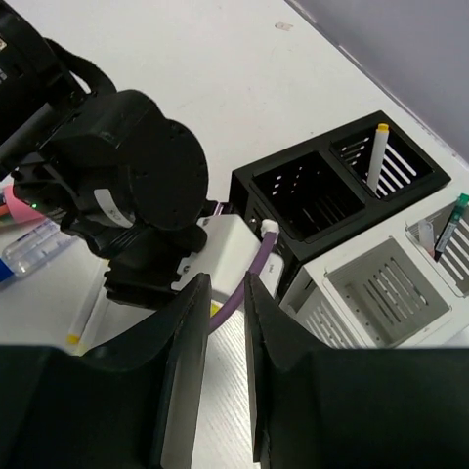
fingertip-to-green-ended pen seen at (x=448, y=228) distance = 29.6 cm
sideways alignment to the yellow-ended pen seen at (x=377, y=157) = 14.9 cm right
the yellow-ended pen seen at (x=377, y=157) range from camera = 41.1 cm
